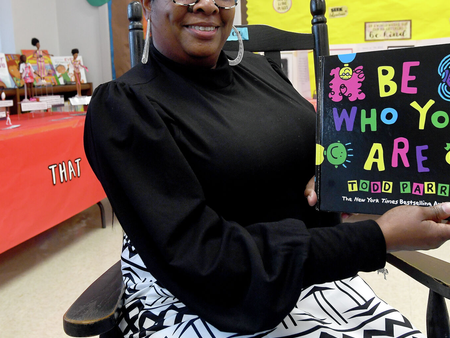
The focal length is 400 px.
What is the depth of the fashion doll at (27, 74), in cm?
253.5
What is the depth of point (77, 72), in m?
2.95
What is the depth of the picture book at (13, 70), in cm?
259.0
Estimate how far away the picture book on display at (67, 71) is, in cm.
294.5
